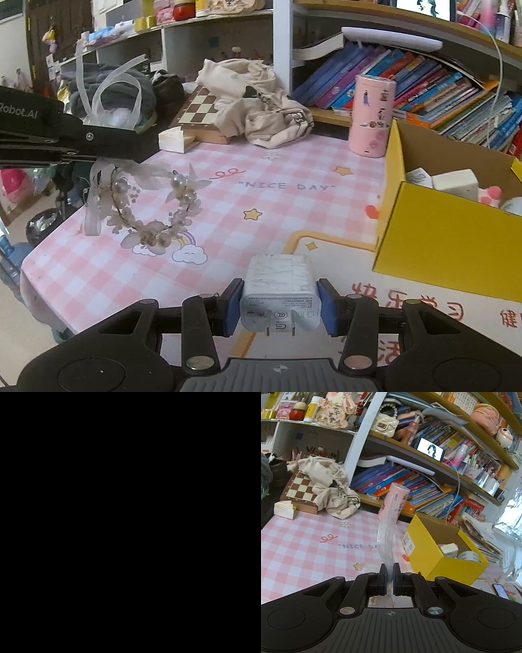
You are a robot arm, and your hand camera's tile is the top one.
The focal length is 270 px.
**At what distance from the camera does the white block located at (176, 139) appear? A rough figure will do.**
approximately 52 centimeters

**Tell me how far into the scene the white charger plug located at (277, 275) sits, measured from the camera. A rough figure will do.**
approximately 13 centimeters

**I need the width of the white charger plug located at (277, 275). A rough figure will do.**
approximately 3 centimeters

